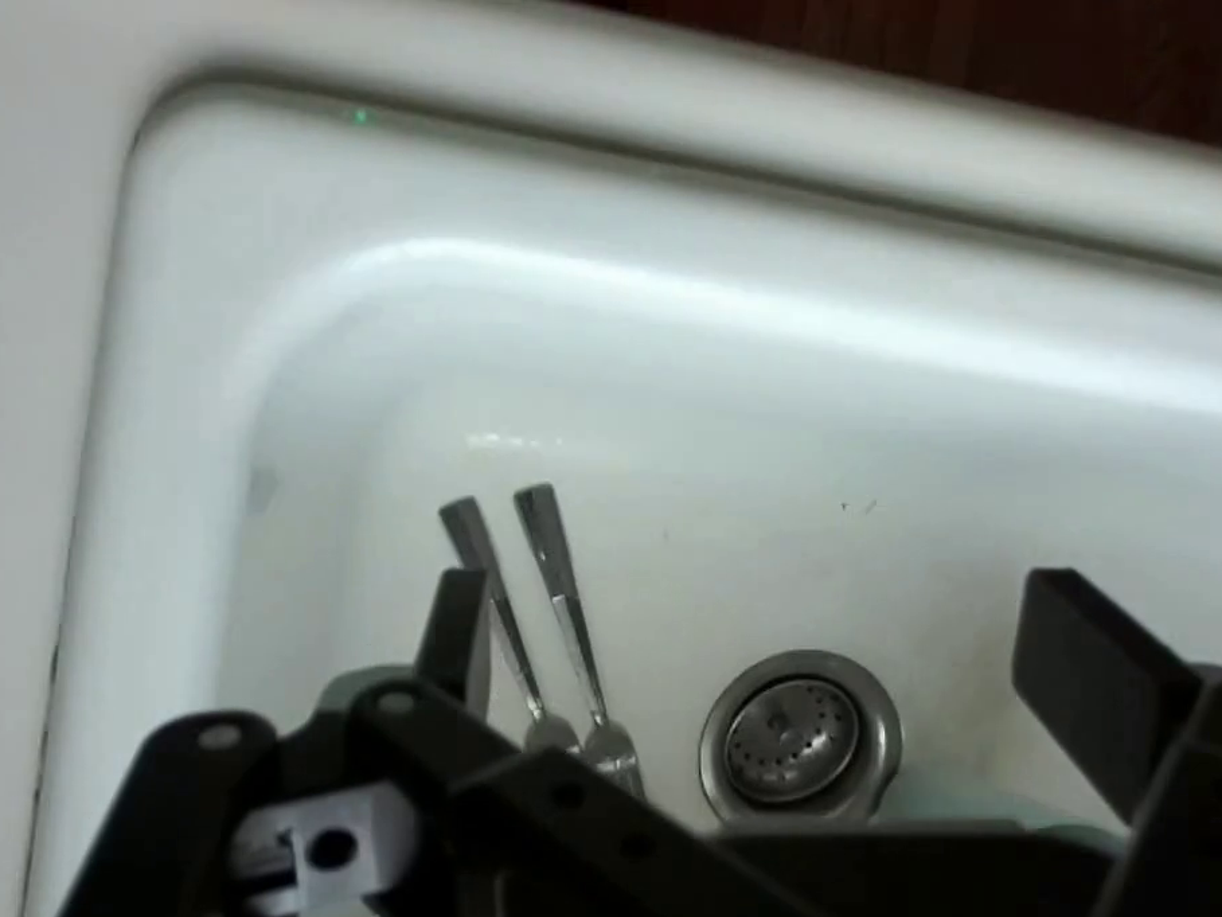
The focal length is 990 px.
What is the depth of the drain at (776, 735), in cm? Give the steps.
Real size ≈ 11.0 cm
Edges: (702, 736), (899, 734)
Size in the image = √((899 - 702)² + (736 - 734)²) = 197 px
Depth = focal length · real size / size in the image = 990 · 11.0 / 197 = 55.3 cm
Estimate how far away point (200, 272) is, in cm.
28.0
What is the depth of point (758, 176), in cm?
30.8
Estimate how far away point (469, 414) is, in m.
0.475
